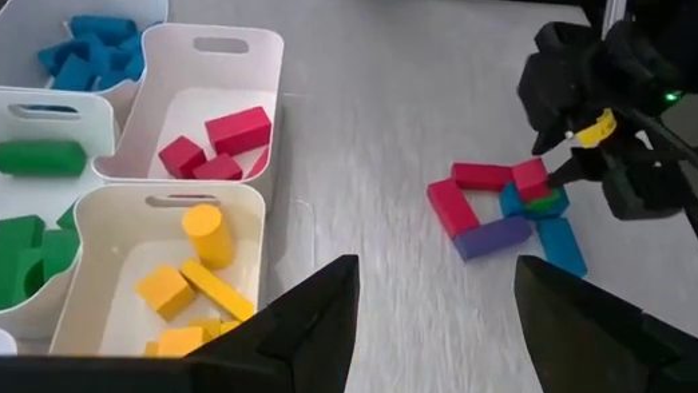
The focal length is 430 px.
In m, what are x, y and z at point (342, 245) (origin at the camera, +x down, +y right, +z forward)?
(0.047, -0.005, 0.417)

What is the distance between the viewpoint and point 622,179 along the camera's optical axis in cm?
28.3

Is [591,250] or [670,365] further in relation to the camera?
[591,250]

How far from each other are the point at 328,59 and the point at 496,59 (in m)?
0.232

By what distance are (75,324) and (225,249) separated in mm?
115

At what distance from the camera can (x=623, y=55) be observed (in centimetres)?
26.7

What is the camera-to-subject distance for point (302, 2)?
0.629m

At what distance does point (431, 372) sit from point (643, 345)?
0.324 metres

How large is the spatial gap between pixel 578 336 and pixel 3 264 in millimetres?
436

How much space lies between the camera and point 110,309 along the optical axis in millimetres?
368

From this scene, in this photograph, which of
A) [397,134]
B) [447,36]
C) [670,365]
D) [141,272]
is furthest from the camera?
[447,36]

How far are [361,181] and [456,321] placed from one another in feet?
0.565

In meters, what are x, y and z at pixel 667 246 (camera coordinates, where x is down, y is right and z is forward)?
(0.053, 0.338, 0.428)

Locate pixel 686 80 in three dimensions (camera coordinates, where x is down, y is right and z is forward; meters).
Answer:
(-0.073, 0.214, 0.256)

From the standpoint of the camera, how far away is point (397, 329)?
1.227 feet

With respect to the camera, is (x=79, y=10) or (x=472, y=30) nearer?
(x=79, y=10)

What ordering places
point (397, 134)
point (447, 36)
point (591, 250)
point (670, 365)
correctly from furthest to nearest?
point (447, 36)
point (397, 134)
point (591, 250)
point (670, 365)

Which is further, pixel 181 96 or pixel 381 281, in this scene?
pixel 181 96

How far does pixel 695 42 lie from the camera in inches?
9.46

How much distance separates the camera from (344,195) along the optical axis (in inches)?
17.67

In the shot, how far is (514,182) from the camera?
1.395 ft

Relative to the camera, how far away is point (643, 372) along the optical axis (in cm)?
5.3

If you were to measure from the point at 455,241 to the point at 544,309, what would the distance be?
33.7 cm
